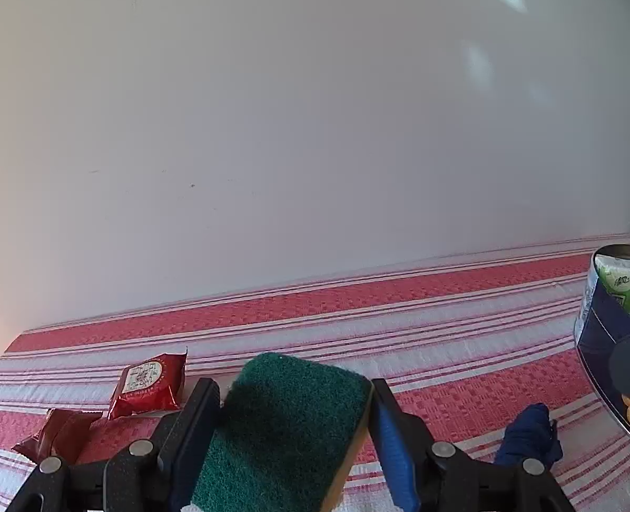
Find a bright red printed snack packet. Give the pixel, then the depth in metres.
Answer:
(149, 385), 0.199 metres

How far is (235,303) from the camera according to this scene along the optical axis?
374mm

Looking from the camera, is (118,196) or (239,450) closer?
(239,450)

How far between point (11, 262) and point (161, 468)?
0.502m

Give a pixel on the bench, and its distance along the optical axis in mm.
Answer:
(444,307), 313 mm

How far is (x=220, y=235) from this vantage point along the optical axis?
0.369 meters

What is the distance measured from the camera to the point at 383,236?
1.290 feet

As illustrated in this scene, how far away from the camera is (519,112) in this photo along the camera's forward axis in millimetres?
348

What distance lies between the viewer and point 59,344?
0.327 meters

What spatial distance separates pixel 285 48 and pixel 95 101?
0.223 m

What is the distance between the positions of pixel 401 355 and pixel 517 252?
0.963ft

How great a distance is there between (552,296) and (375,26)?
35.8 centimetres

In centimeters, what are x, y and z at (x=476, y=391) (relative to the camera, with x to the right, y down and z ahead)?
(12.2, 9.5, 20.4)

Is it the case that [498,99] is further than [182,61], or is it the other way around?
[498,99]

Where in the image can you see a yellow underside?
(331, 505)

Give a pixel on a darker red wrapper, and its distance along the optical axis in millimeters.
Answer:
(57, 435), 150 millimeters

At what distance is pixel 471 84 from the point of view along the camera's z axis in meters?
0.331

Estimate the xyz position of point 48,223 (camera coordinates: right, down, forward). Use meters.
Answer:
(-0.351, -0.058, 0.327)

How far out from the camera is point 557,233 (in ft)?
1.396

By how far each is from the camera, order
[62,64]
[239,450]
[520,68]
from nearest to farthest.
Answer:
[239,450]
[62,64]
[520,68]

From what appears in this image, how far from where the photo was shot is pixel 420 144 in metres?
0.355
